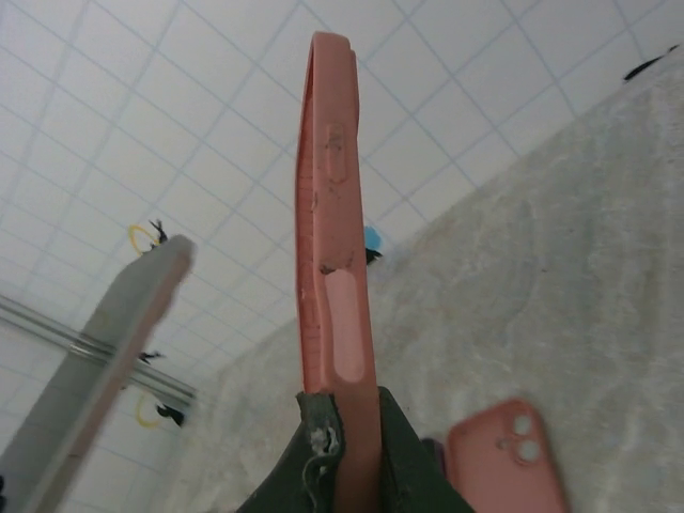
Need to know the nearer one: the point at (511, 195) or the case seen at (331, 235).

The case seen at (331, 235).

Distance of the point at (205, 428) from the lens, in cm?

About 72.7 centimetres.

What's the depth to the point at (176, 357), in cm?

About 84.9 centimetres.

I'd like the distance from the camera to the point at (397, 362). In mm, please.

About 430 millimetres.

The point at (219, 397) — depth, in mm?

About 756 millimetres.

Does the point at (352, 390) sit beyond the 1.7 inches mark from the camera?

Yes.

